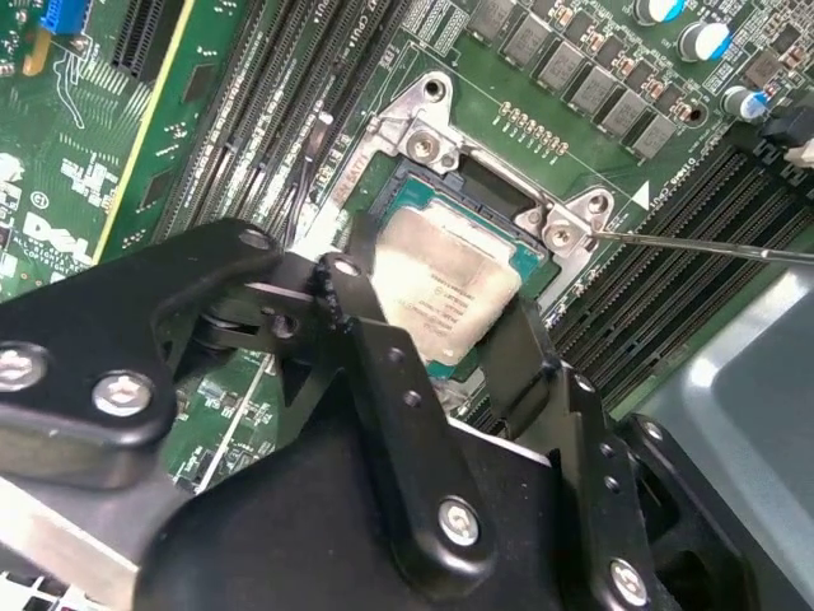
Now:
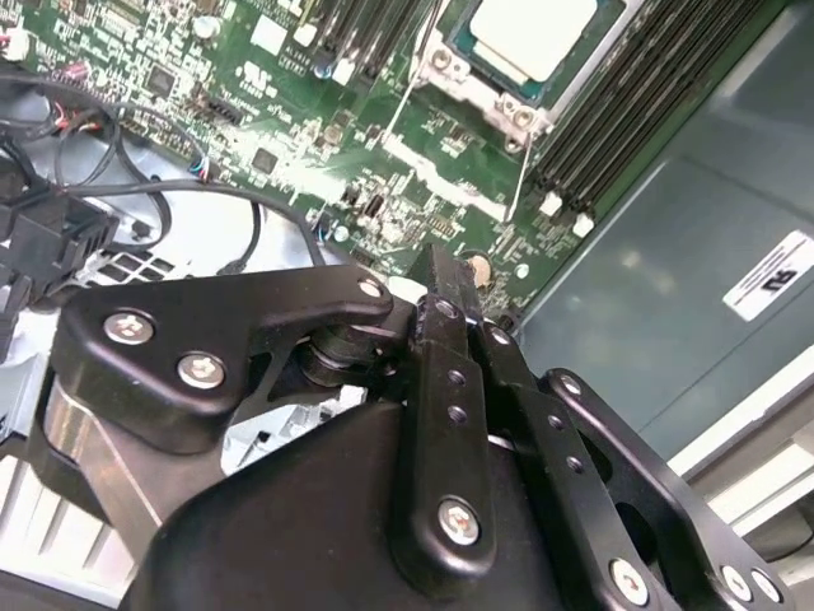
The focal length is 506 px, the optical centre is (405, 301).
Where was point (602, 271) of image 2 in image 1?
hidden
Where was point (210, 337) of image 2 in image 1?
on the gripper
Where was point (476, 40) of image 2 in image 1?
hidden
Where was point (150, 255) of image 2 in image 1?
out of view
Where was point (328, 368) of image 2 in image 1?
moved
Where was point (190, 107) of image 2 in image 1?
out of view
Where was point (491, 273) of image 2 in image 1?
hidden
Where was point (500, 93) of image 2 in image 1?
hidden
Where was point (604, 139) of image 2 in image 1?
hidden
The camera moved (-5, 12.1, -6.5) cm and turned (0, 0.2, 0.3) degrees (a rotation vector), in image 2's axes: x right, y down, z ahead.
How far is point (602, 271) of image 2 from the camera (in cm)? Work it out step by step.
In image 1: hidden, so can't triangulate
Depth ≈ 24.9 cm
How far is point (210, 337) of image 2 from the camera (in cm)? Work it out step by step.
In image 1: it moves with the camera, so can't triangulate
Depth ≈ 8.0 cm
